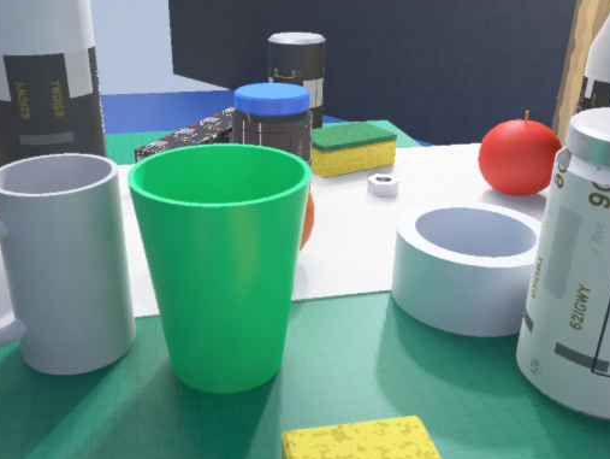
In the real scene, the mug at (51, 264) and the nut at (383, 186) are separated by 340 mm, point to point.
The cup at (221, 257) appears at a camera distance of 276 mm.
The camera is separated from the nut at (383, 186) by 569 mm.
The depth of the mug at (51, 264) is 300 mm.
